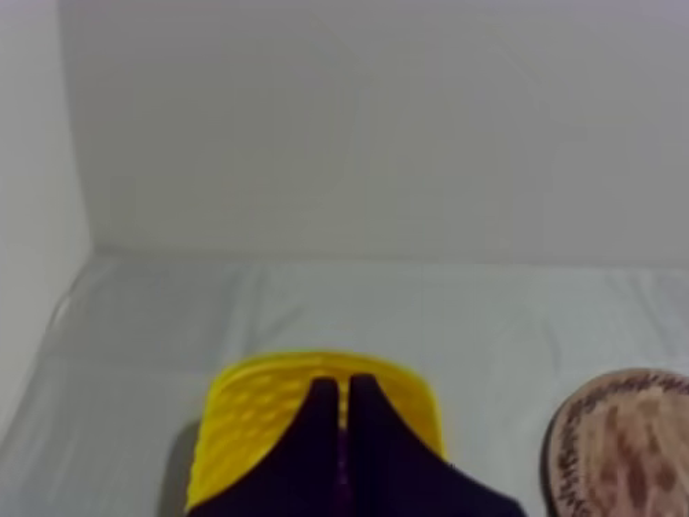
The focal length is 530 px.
Need depth of the spot at 532,308 from the camera. Roughly is fine. Write numbers in words.
=> sixty-nine centimetres
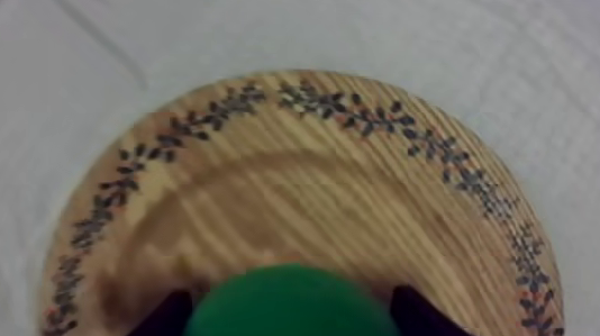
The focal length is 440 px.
Need depth of the spot at 578,102 from the camera. Roughly is fine. Write numbers in words.
=> twenty-five centimetres
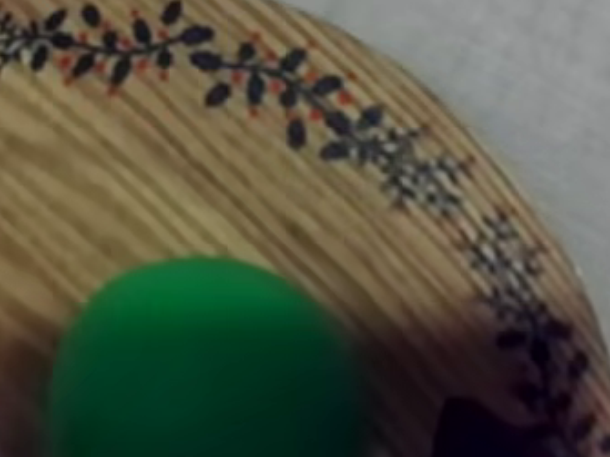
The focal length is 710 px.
Need depth of the spot at 79,146 from the camera. Roughly is fine. Write numbers in words.
=> nineteen centimetres
